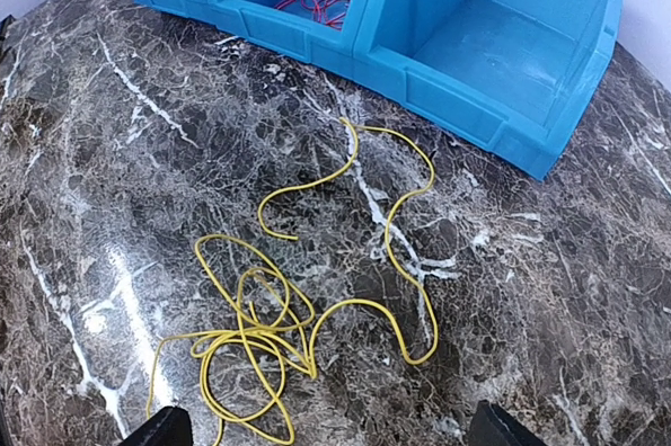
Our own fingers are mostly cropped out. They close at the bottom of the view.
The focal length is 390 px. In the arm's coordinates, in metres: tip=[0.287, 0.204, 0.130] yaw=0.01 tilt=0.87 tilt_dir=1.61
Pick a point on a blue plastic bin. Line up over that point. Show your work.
Blue plastic bin: at (495, 51)
Going straight down, the gripper lands at: (339, 414)
Error right in the image ≈ 0.149 m
Error up in the image ≈ 0.293 m
Image right, in the arm's axes = (cos(yaw), sin(yaw)) = (cos(0.01), sin(0.01)) = (1.000, 0.010)
Image up, in the arm's axes = (-sin(yaw), cos(yaw)) = (-0.010, 1.000)
Move = error right × image right + error up × image up = 0.149 × (1.000, 0.010) + 0.293 × (-0.010, 1.000) = (0.146, 0.294) m
Target = tip + move = (0.287, 0.204) + (0.146, 0.294) = (0.433, 0.498) m
Length of the move = √(0.146² + 0.294²) = 0.328 m
Lined up to begin with (within 0.02 m)? 0.328 ≥ 0.02, so no
